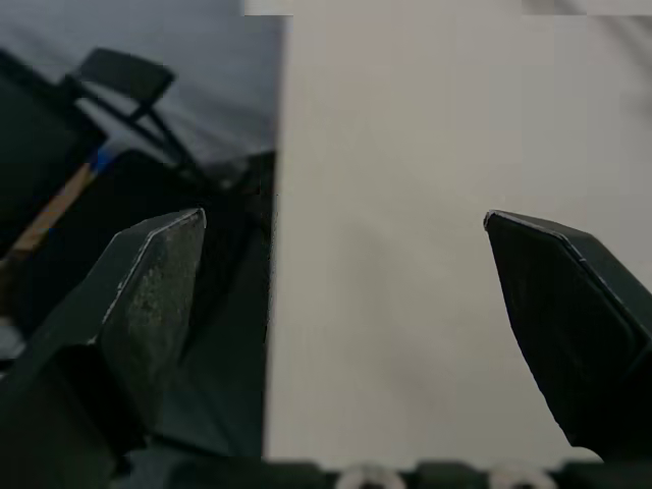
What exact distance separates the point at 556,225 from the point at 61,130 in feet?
2.905

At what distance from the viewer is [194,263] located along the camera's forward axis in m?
0.093

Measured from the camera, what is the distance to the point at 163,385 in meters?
0.072

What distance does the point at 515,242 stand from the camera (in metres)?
0.087

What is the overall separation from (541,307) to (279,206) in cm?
18.7

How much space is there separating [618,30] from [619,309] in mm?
283

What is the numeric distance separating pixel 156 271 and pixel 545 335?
7.2 centimetres

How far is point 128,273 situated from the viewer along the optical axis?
0.064 meters

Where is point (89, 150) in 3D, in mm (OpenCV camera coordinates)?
(-454, -183, 771)

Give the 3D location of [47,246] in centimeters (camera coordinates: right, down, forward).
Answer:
(-55.9, 0.1, 80.8)

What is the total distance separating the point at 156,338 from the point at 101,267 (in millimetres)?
15

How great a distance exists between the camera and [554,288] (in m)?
0.073

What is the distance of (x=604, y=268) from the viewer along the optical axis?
0.067 m

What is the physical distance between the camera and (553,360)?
0.073m

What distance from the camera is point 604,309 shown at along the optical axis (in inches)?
2.44

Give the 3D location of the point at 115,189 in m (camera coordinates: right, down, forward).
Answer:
(-0.428, -0.113, 0.821)

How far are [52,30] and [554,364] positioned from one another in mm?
1056

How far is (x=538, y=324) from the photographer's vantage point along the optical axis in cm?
7.8
